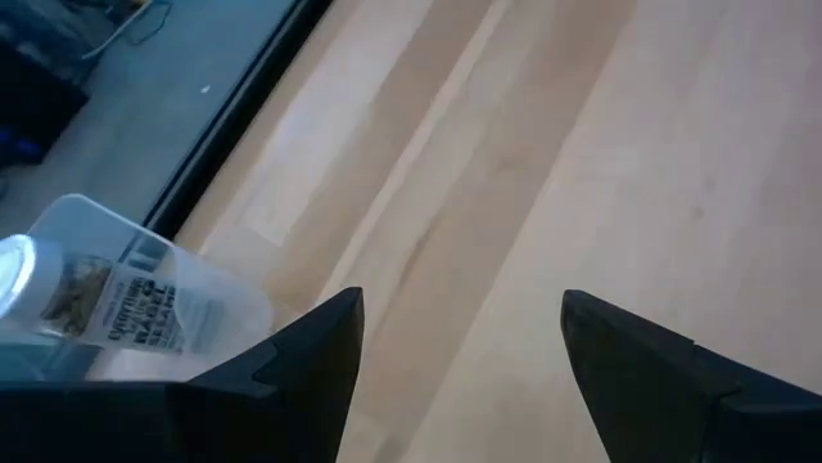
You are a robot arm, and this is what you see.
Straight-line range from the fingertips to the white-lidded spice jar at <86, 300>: 19.7 cm.
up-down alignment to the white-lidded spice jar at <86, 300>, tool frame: 4.4 cm down.
